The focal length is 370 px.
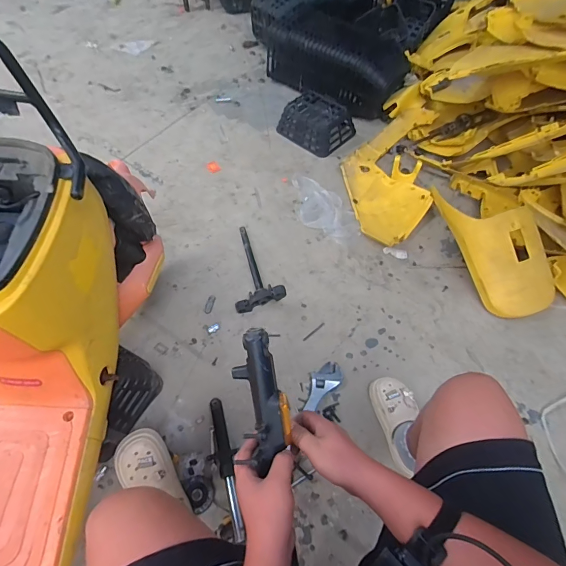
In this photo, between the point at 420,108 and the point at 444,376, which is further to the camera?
the point at 420,108

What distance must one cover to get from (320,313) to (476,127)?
3.824 ft

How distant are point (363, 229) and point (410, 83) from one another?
2.798ft

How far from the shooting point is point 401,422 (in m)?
0.951

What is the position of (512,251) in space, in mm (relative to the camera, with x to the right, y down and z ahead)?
(756, -101, 1228)

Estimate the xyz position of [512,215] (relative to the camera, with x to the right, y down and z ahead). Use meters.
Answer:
(0.744, -0.215, 1.218)

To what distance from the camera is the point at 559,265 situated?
4.219ft

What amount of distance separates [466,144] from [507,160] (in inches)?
10.50

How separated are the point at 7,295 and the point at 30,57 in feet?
7.314

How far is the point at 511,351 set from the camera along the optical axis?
115.9 centimetres

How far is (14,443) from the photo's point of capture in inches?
28.27

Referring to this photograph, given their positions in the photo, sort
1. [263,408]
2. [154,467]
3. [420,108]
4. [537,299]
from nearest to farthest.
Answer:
[263,408]
[154,467]
[537,299]
[420,108]

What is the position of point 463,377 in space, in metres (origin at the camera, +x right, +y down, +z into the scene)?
(0.290, 0.153, 0.587)

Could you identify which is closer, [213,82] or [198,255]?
[198,255]

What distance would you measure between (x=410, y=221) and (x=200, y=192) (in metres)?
0.856

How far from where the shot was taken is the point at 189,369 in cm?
113.1

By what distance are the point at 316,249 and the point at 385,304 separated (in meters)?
0.328

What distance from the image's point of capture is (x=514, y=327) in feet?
3.955

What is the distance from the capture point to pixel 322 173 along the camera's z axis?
1.621m

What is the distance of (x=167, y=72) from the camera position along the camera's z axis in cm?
215.5

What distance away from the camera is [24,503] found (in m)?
0.669

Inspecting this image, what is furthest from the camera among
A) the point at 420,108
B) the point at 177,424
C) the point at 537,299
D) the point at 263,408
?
the point at 420,108

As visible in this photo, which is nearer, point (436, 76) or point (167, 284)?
point (167, 284)
